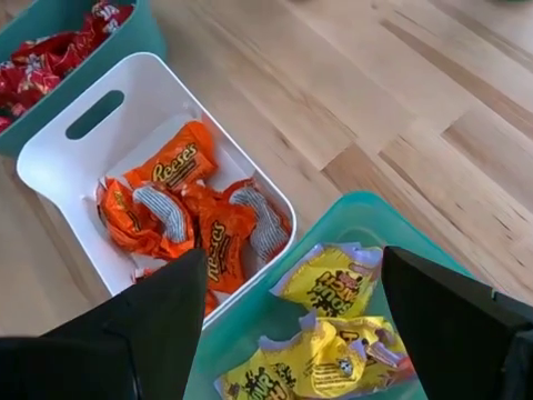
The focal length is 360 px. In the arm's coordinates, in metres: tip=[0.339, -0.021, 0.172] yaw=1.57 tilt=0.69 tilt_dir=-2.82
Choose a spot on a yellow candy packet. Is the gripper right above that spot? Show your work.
Yellow candy packet: pixel (329, 282)
Going straight down, the gripper lands at: (335, 287)
Gap right in the image ≈ -0.005 m
Gap up in the image ≈ 0.003 m
Image right, in the arm's axes = (cos(yaw), sin(yaw)) = (cos(1.57), sin(1.57)) = (0.001, 1.000)
Image up, in the arm's axes = (-sin(yaw), cos(yaw)) = (-1.000, 0.001)
Move = gap right × image right + gap up × image up = -0.005 × (0.001, 1.000) + 0.003 × (-1.000, 0.001) = (-0.003, -0.005) m
Target = tip + move = (0.339, -0.021) + (-0.003, -0.005) = (0.336, -0.026) m
Distance to move = √((-0.003)² + (-0.005)²) = 0.006 m
Lined up (within 0.02 m)? 0.006 < 0.02, so yes
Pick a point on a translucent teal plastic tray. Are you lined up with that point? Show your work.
Translucent teal plastic tray: pixel (361, 220)
Going straight down, the gripper lands at: (335, 287)
Gap right in the image ≈ 0.019 m
Gap up in the image ≈ 0.048 m
Image right, in the arm's axes = (cos(yaw), sin(yaw)) = (cos(1.57), sin(1.57)) = (0.001, 1.000)
Image up, in the arm's axes = (-sin(yaw), cos(yaw)) = (-1.000, 0.001)
Move = gap right × image right + gap up × image up = 0.019 × (0.001, 1.000) + 0.048 × (-1.000, 0.001) = (-0.048, 0.019) m
Target = tip + move = (0.339, -0.021) + (-0.048, 0.019) = (0.291, -0.002) m
Distance to move = √((-0.048)² + 0.019²) = 0.052 m
Lined up (within 0.02 m)? 0.052 ≥ 0.02, so no
